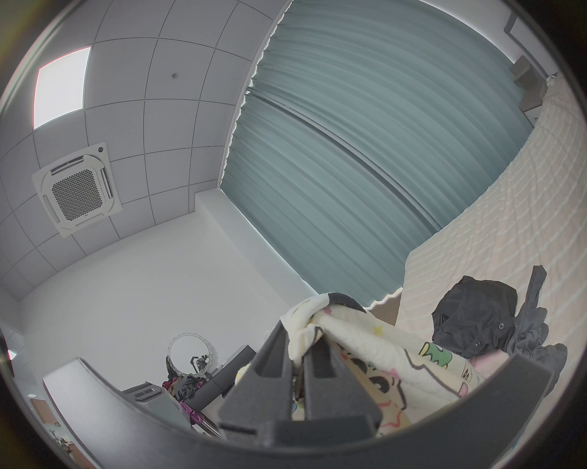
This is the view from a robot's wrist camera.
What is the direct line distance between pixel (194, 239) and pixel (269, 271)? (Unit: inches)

50.1

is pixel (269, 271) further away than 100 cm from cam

Yes.

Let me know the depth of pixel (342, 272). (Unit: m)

1.771

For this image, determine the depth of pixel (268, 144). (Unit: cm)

168.3

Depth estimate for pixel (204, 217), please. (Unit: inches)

91.7

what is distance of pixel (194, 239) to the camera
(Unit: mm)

2175

